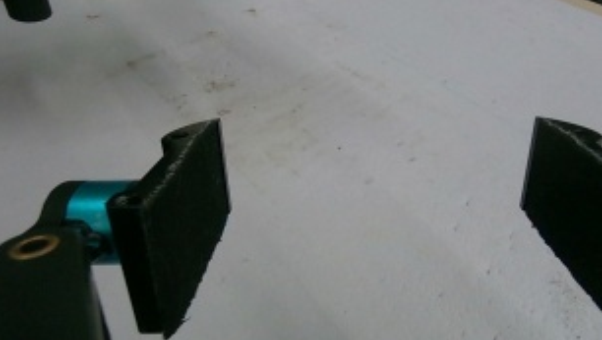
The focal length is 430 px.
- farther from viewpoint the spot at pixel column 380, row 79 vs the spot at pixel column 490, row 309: spot at pixel column 380, row 79
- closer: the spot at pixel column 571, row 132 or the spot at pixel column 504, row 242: spot at pixel column 571, row 132
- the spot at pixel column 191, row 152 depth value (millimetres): 93
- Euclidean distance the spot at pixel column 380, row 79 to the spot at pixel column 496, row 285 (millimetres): 171
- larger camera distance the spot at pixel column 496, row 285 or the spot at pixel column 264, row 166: spot at pixel column 264, row 166
